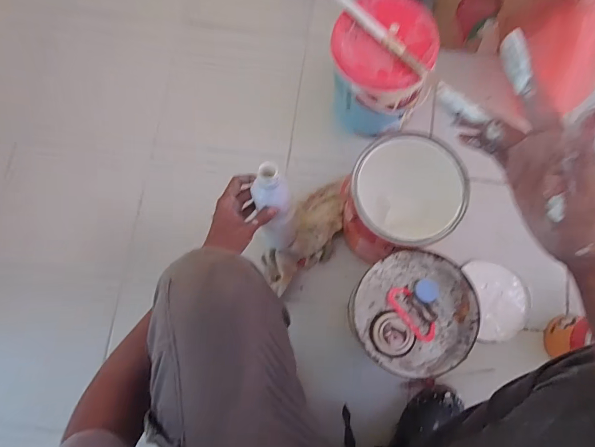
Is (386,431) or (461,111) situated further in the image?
(386,431)

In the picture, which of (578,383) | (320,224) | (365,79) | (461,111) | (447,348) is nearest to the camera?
(461,111)

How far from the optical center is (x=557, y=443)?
329 millimetres

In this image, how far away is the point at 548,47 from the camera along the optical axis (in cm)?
65.0

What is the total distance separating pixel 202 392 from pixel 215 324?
0.235 feet

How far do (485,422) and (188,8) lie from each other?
104.3 centimetres

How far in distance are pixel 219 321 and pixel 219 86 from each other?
31.36 inches

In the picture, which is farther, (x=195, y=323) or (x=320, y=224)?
(x=320, y=224)

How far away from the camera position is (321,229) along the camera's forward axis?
71.3cm

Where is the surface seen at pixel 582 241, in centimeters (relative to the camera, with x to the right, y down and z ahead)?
(20.3, 1.3, 23.6)

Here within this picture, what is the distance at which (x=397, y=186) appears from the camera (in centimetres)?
62.5

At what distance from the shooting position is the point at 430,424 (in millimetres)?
588

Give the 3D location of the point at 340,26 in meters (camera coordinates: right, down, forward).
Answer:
(0.078, -0.339, 0.642)

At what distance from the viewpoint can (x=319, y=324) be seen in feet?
2.406

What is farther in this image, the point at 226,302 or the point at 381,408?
the point at 381,408

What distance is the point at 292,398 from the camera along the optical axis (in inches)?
15.33

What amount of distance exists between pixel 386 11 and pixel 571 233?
0.552 m

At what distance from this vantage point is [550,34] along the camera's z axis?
2.099 feet

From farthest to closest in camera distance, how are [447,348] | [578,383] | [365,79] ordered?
[365,79] → [447,348] → [578,383]

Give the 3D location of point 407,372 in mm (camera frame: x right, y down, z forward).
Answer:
(149, 203, 464)

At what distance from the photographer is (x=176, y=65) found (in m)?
0.935

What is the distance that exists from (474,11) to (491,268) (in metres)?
0.511
